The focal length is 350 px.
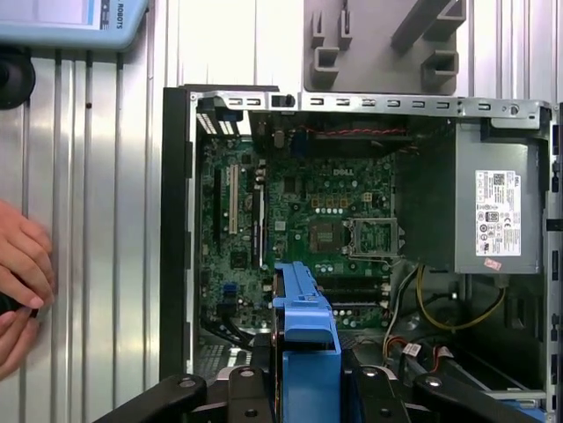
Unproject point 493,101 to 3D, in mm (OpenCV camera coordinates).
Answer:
(188, -100, 303)

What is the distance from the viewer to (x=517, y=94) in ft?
1.580

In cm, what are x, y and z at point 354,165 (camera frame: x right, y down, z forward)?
(9.8, -6.5, 45.3)

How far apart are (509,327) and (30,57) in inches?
25.16

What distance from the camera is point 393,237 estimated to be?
44.2 centimetres

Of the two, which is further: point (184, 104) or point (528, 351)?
point (528, 351)

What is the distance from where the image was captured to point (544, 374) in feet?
1.014

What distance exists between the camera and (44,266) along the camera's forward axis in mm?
429

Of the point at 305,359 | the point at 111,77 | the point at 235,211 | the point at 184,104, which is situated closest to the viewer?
the point at 305,359

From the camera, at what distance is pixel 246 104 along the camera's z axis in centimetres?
29.1

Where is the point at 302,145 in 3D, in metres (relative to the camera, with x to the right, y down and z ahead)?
(0.028, -0.085, 0.429)

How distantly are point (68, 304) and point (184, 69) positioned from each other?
347mm

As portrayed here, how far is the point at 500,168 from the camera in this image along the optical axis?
0.316 m

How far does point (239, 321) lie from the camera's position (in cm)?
43.7

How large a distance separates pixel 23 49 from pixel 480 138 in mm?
553

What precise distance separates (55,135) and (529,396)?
0.601 meters

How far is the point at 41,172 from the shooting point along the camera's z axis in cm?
45.5

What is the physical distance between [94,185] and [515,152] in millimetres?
482

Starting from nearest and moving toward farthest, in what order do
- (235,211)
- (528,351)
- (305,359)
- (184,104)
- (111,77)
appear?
(305,359)
(184,104)
(528,351)
(235,211)
(111,77)

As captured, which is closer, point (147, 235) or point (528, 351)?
point (528, 351)

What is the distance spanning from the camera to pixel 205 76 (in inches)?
18.35

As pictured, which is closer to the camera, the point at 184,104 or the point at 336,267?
the point at 184,104

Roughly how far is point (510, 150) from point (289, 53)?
0.975 ft
